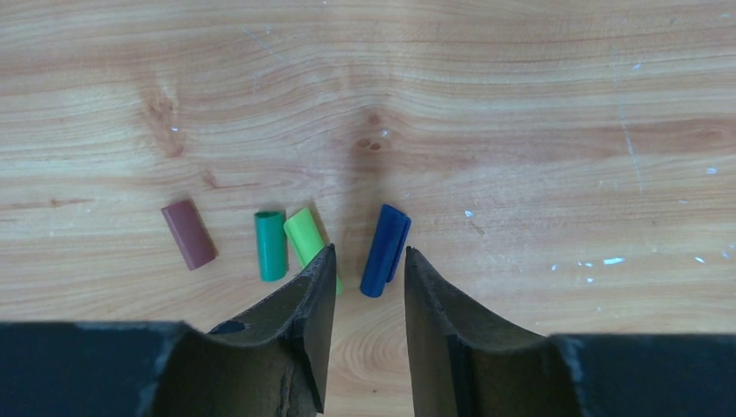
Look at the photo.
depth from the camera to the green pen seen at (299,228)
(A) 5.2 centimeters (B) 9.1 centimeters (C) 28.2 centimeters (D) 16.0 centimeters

(D)

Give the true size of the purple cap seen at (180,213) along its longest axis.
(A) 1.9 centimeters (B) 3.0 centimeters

(B)

